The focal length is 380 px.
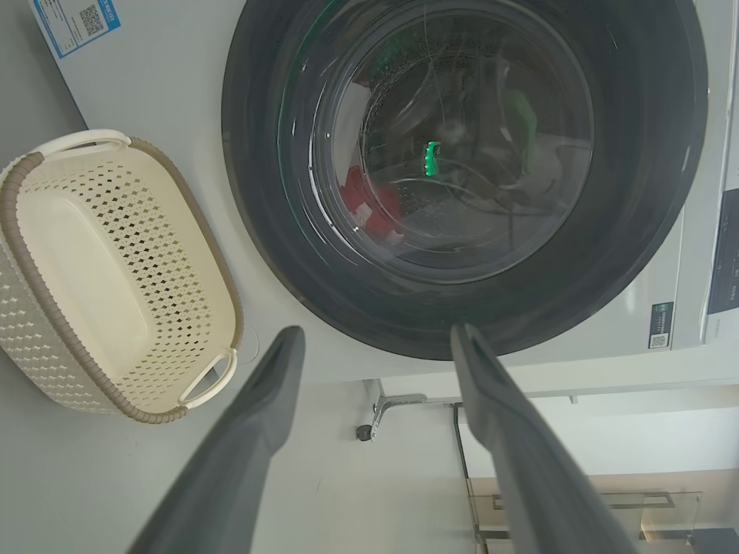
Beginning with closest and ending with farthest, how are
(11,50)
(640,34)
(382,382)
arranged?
(640,34) → (11,50) → (382,382)

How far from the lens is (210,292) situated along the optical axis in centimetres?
49.6

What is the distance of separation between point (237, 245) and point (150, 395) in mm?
203

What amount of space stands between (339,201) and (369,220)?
47 mm

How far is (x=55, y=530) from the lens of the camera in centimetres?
40.8

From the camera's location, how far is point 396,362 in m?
0.499

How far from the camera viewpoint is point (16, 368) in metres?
0.388

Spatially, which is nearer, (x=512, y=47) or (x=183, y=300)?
(x=512, y=47)

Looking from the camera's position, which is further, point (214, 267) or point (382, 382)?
point (382, 382)

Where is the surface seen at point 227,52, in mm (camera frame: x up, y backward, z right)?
(229, -388, -144)

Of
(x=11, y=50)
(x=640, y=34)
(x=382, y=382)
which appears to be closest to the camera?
(x=640, y=34)

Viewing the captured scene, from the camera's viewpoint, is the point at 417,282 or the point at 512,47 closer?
the point at 512,47

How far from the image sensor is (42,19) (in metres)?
0.406

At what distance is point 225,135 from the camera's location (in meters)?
0.404

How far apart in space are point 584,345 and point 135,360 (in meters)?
0.580

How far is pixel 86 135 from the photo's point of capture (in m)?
0.341

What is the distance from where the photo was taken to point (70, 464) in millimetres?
435

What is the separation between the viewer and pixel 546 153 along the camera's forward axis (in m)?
0.412

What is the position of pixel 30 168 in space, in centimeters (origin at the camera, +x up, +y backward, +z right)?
(8.6, -28.9, -26.5)

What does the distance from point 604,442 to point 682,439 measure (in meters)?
0.508

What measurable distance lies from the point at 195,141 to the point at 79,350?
9.77 inches

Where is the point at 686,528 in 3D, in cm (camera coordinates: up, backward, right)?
(-204.4, -279.4, 257.2)

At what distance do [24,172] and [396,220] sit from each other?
371mm
